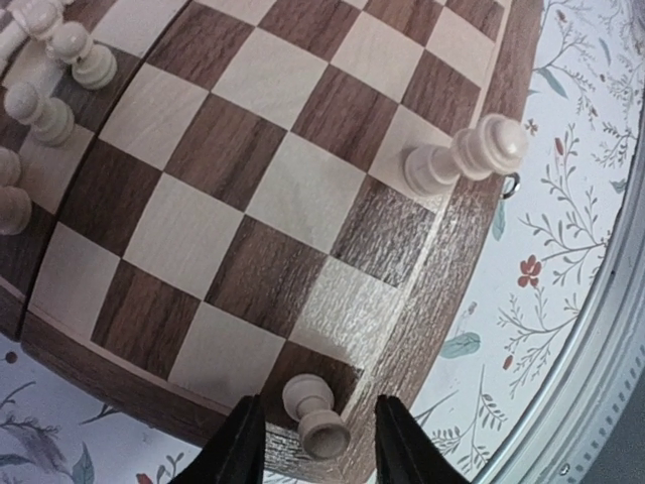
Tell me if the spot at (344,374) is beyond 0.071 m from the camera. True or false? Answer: true
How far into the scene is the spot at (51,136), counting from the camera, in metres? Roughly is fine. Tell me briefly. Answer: Depth: 0.09 m.
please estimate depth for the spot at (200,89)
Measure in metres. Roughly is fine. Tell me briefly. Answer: About 0.10 m from the camera.
